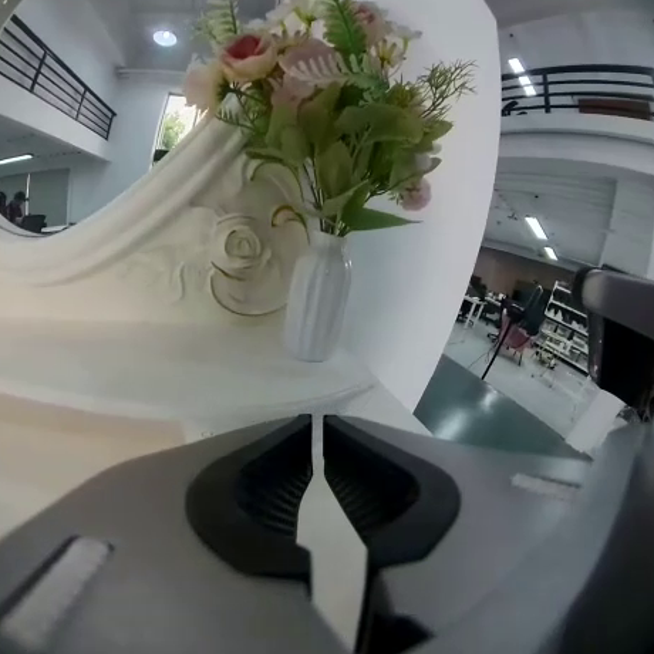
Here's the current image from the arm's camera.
From the image, estimate how long the white ribbed vase seen at [319, 299] really is.
Somewhere around 0.121 metres.

More than 0.1 metres wide: is that true of the white ribbed vase seen at [319, 299]? Answer yes or no.
No.

